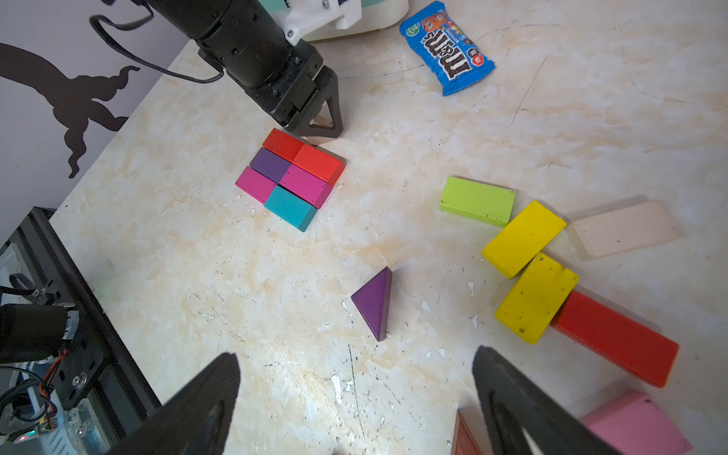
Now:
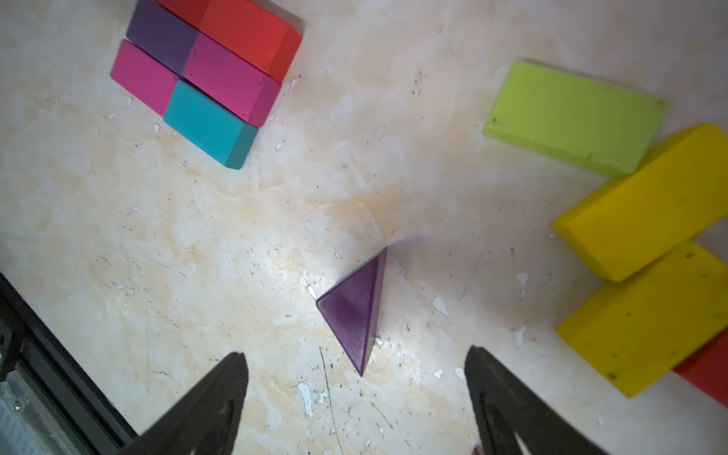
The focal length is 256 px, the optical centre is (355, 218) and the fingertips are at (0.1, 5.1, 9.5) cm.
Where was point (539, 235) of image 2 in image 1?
[475, 259]
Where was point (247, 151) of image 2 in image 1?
[310, 221]
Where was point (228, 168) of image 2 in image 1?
[299, 230]
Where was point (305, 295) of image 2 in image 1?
[340, 308]
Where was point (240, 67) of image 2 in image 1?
[312, 179]
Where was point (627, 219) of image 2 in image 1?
[510, 244]
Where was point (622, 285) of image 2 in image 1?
[515, 278]
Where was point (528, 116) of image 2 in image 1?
[457, 199]
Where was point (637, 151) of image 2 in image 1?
[507, 212]
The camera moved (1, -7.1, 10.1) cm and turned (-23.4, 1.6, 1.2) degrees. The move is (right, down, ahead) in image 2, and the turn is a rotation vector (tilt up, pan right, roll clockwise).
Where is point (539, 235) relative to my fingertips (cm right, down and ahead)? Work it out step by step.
In image 1: (475, 259)
Lens distortion: small
With the camera's turn undone = (475, 259) rotated by (23.4, -1.6, -1.2) degrees = (468, 150)
Disparity in y = 150 - 235 = -85 px
Pixels from centre = 150 - 218 = -68 px
Depth = (focal length · move down - pixels from centre · move ahead) / disparity = (256 · (-7.1) - (-68) · 10.1) / (-85) = (-1817.6 - (-686.8)) / (-85) = -1130.8 / (-85) = 13.3 cm
Right of the camera ≈ 9.7 cm
Down from the camera ≈ 0.8 cm
Offset = (right, down, depth) - fingertips = (9.7, 0.8, 13.3) - (0.1, 5.1, 9.5) = (9.6, -4.3, 3.8) cm
Between the fingers? no
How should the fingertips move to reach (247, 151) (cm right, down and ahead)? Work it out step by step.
In image 1: (310, 221)
Lens distortion: small
With the camera's turn undone = (310, 221) rotated by (23.4, -1.6, -1.2) degrees = (297, 112)
Disparity in x = 297 - 247 = 50 px
Pixels from centre = 297 - 355 = -58 px
Depth = (focal length · move right - pixels from centre · move ahead) / disparity = (256 · 1 - (-58) · 10.1) / 50 = (256 - (-585.8)) / 50 = 841.8 / 50 = 16.8 cm
Right of the camera ≈ -7.0 cm
Down from the camera ≈ -4.1 cm
Offset = (right, down, depth) - fingertips = (-7.0, -4.1, 16.8) - (0.1, 5.1, 9.5) = (-7.1, -9.2, 7.3) cm
Between the fingers? no
